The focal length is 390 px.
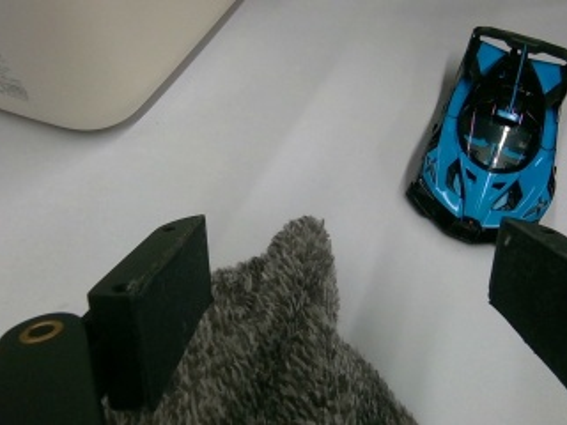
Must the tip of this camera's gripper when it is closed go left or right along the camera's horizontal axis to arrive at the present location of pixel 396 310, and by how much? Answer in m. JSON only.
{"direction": "right", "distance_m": 0.032}

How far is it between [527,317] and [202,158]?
0.601ft

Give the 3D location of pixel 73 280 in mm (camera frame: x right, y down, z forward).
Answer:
(-96, 31, 184)

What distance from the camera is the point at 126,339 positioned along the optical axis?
0.07 metres

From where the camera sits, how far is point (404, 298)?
0.18m

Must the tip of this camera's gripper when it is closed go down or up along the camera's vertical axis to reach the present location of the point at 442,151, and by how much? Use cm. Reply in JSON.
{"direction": "up", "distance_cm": 4.0}

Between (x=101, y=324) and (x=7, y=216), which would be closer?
(x=101, y=324)

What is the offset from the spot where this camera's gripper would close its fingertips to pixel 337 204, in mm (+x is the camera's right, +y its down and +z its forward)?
(10, -12, 94)

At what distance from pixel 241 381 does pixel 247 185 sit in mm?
118

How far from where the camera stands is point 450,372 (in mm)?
157

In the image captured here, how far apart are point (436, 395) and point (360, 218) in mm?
90

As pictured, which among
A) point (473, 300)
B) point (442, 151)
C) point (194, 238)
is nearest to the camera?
point (194, 238)

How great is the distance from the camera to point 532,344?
0.259 feet

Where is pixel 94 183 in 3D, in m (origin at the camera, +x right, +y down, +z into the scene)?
(-0.101, -0.016, 0.215)

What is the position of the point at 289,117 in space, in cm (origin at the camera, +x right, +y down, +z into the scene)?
(0.4, -5.9, 24.2)

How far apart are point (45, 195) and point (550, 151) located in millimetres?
268

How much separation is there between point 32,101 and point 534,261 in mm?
239

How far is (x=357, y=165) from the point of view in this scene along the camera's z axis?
0.723ft

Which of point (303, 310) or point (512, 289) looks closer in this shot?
point (512, 289)

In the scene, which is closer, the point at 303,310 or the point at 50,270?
the point at 303,310

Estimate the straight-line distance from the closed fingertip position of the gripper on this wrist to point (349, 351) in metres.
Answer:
0.06

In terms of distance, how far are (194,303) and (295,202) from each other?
122 mm

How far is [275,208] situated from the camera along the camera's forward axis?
205 millimetres

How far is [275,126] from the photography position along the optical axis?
0.24 metres

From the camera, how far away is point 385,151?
22.6 cm

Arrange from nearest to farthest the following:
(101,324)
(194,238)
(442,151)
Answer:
(101,324)
(194,238)
(442,151)

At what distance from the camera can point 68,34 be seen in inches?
6.85
